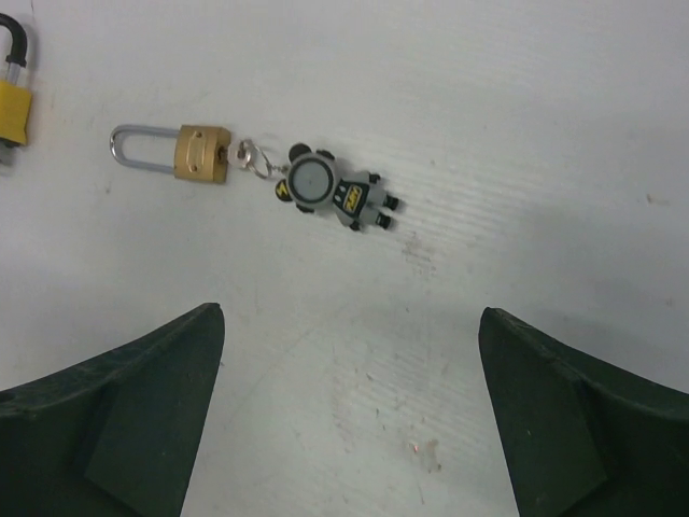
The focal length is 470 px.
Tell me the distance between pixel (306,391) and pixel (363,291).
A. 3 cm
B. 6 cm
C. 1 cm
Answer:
B. 6 cm
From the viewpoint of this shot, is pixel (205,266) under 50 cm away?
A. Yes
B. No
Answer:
A. Yes
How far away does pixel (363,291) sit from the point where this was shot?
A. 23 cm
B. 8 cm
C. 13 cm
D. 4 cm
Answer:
A. 23 cm
